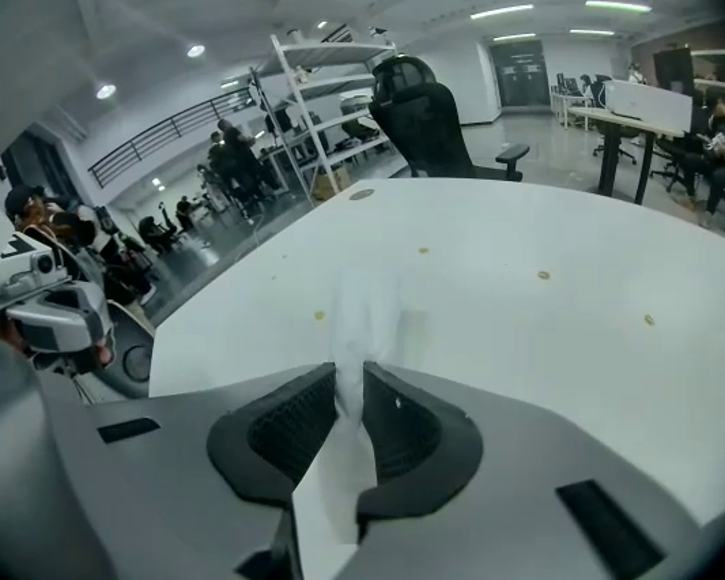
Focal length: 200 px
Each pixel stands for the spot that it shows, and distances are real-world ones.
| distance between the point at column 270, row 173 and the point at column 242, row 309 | 362 centimeters |
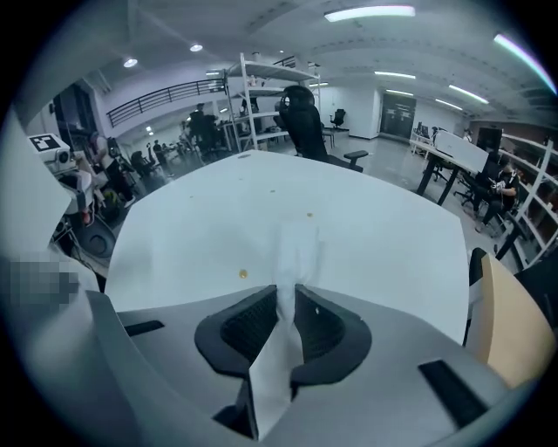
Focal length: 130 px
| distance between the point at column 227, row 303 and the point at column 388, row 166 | 351 centimeters |
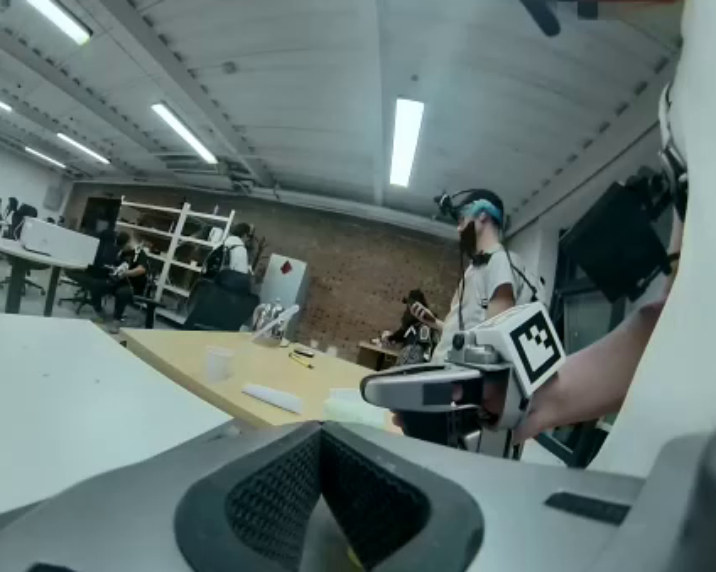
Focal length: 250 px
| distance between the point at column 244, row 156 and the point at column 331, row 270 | 205 centimeters |
